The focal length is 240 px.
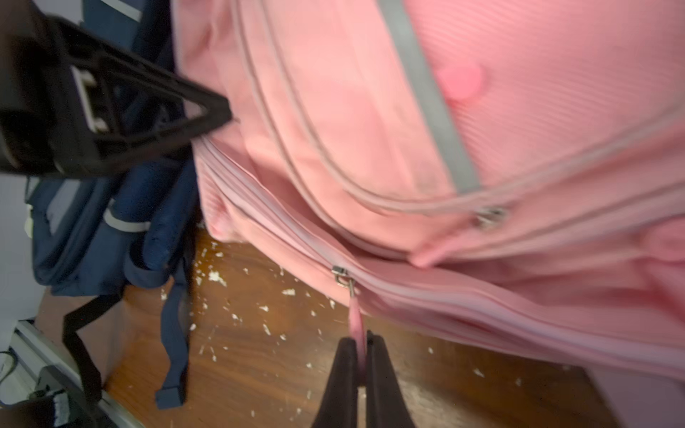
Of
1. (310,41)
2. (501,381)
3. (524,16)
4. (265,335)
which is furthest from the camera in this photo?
(265,335)

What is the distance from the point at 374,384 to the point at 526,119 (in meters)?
0.086

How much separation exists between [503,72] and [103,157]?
0.615ft

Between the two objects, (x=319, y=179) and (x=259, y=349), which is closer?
(x=319, y=179)

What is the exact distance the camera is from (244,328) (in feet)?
0.703

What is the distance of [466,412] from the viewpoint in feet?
0.455

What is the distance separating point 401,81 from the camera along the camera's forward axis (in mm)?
87

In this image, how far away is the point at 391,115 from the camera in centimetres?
9.2

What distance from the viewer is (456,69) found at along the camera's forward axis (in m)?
0.081

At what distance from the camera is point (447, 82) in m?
0.082

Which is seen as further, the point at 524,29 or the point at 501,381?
the point at 501,381

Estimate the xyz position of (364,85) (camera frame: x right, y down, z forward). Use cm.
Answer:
(0.9, -4.8, 9.7)

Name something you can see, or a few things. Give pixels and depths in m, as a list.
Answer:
- metal slider (341, 275): 0.110 m
- white crumbs (216, 277): 0.235 m

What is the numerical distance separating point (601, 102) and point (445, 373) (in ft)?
0.485

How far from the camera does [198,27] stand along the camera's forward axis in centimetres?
15.8

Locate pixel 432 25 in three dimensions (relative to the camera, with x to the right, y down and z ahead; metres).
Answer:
(0.030, -0.060, 0.081)

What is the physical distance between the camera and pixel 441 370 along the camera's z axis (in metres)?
0.151

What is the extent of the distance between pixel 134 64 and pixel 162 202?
0.114m
